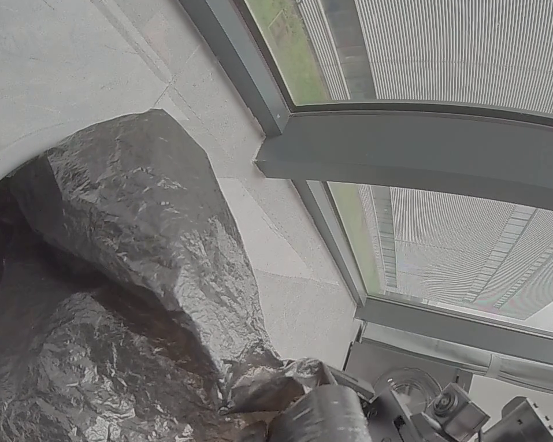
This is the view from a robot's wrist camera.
What's the camera's distance to pixel (494,321)?
(A) 10.8 feet
(B) 5.0 feet
-> (B) 5.0 feet
What's the camera's distance to pixel (284,342)?
(A) 3.2 feet
(B) 1.9 feet
-> (A) 3.2 feet
What's the camera's distance to pixel (491,333)?
(A) 8.7 feet
(B) 5.0 feet
-> (B) 5.0 feet
What's the camera's distance to pixel (503,359)?
(A) 5.1 feet
(B) 8.1 feet
-> (A) 5.1 feet
